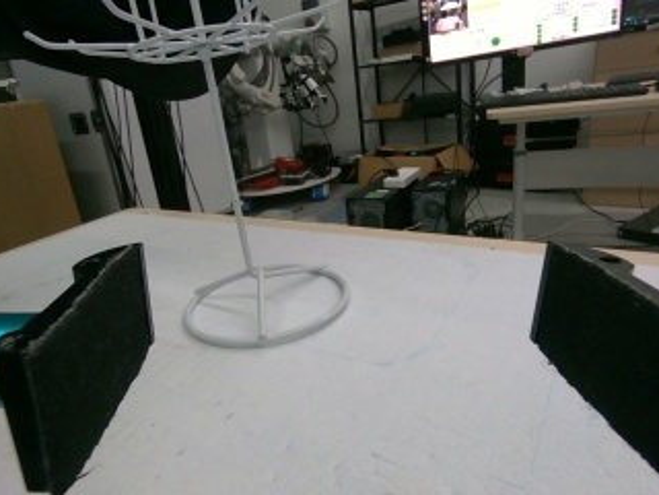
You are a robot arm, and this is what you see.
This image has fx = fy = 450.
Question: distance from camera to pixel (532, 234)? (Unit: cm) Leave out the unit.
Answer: 205.5

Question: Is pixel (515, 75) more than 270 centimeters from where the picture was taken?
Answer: No

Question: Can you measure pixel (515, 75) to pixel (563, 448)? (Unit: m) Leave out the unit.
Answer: 1.722

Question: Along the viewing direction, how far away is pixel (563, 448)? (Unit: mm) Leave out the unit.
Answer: 209

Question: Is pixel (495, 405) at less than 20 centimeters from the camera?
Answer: No

